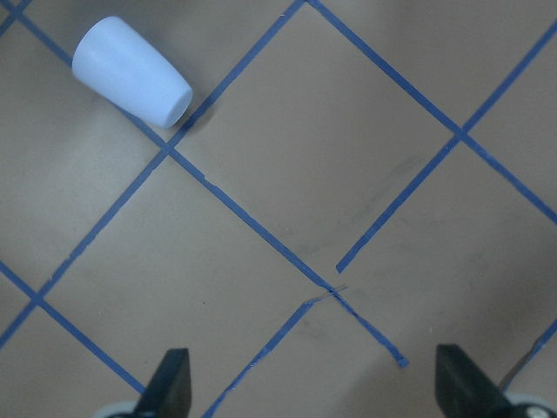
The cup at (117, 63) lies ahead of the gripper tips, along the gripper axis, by 258mm.
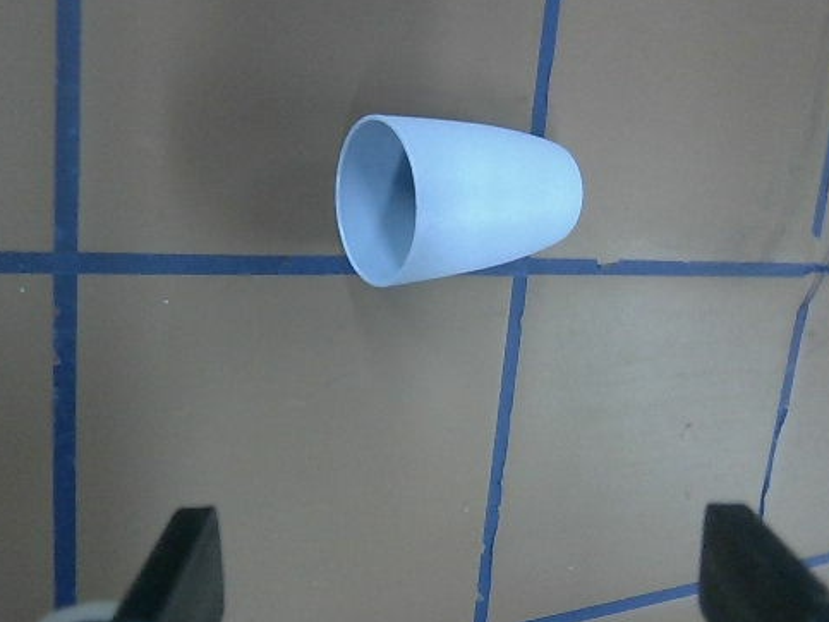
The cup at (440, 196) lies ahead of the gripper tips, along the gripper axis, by 201mm.
